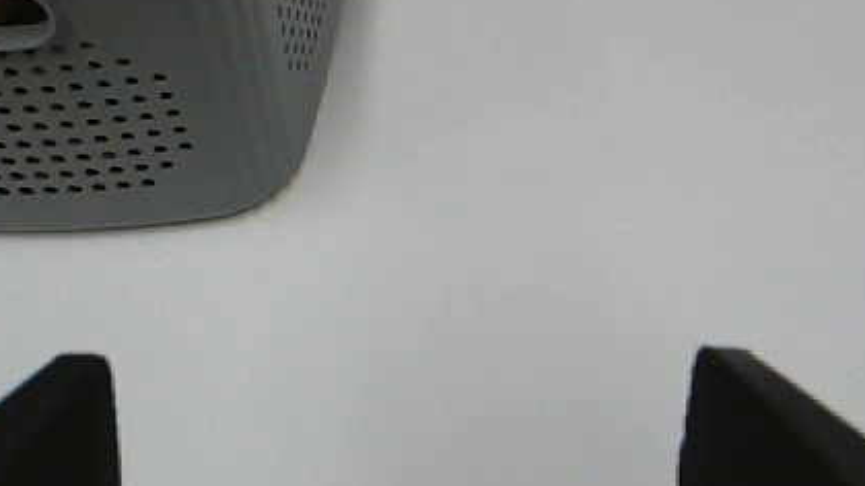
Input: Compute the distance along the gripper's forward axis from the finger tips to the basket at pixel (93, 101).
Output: 27.2 cm
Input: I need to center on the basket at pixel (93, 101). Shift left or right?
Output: left
